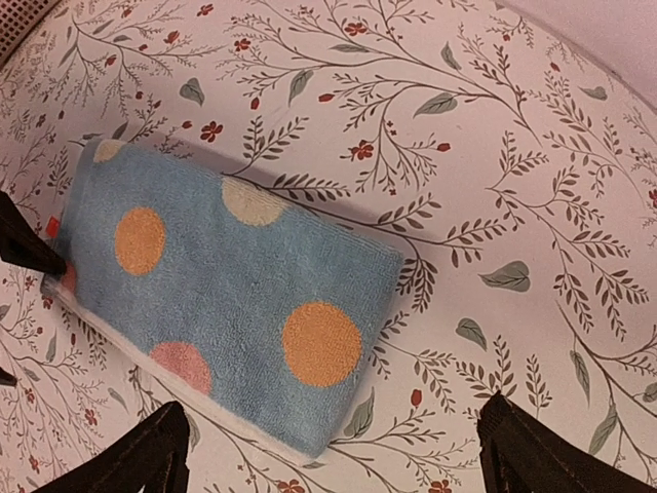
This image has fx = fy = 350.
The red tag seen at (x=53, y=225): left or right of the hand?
left

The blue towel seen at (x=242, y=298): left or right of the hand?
left

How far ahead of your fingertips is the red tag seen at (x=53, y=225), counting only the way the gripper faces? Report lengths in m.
0.16

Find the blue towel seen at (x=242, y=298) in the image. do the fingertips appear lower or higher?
Lower

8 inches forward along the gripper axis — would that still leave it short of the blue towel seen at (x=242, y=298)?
No

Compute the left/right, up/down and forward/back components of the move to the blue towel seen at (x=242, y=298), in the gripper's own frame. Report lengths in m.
left: 0.05, then down: 0.02, then forward: 0.10

